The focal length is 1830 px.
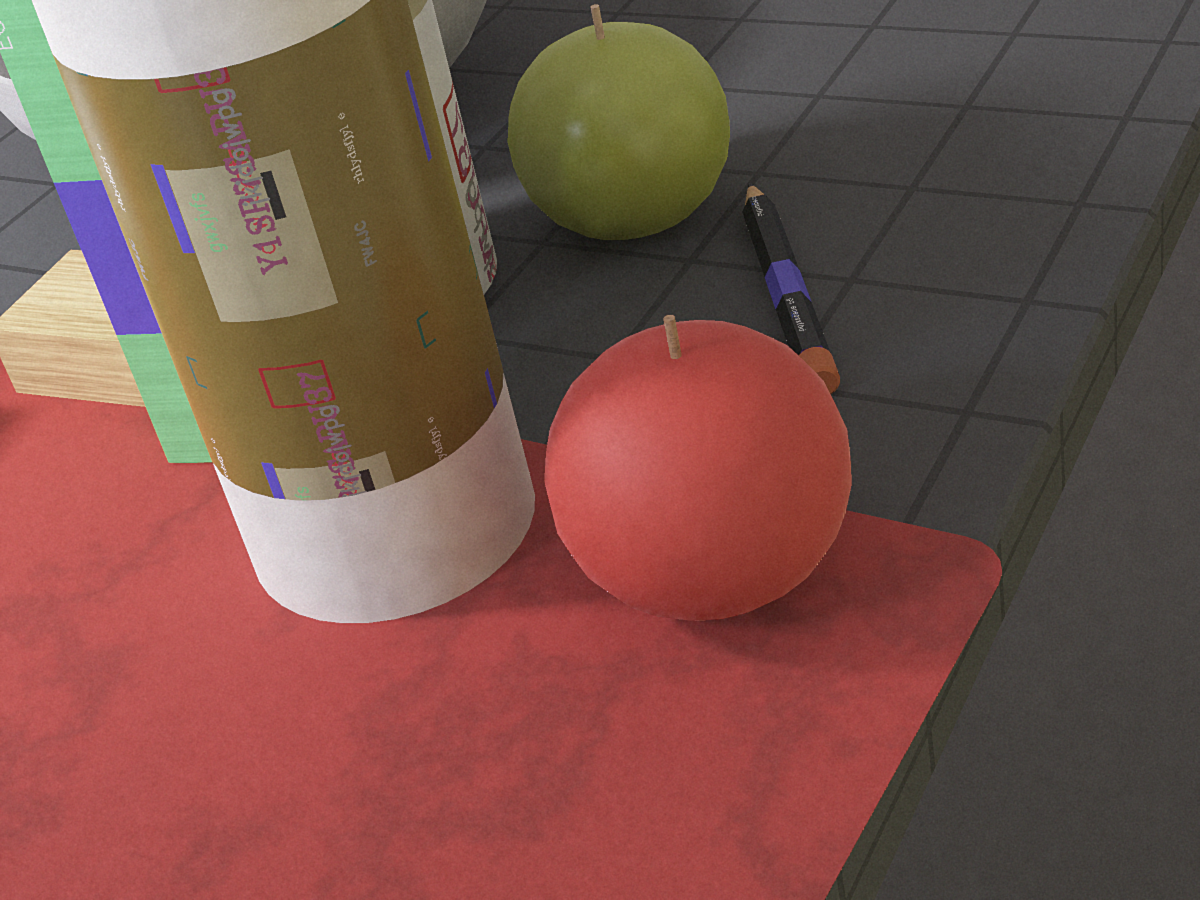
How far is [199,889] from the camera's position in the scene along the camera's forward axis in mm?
395

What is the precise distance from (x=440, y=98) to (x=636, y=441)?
166mm

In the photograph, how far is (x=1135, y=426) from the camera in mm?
1780

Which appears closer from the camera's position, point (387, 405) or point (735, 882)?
point (735, 882)

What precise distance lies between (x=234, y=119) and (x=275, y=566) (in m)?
0.127

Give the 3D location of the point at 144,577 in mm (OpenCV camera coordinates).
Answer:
(-120, 34, 484)

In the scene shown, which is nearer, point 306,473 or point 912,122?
point 306,473

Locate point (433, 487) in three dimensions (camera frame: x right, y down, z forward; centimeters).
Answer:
(-4.0, 0.9, 43.5)

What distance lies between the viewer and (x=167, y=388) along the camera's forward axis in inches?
19.85

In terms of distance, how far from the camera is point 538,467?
49.1 centimetres

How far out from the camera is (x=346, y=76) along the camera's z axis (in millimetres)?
376

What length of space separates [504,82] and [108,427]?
218mm

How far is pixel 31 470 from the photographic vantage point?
0.533m

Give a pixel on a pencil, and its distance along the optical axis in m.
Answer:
(788, 287), 0.521 m

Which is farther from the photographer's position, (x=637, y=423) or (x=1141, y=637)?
(x=1141, y=637)

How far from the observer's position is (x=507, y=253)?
22.93 inches

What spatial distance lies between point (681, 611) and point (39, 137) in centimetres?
20.2

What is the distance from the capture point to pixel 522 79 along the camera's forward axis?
1.829 ft
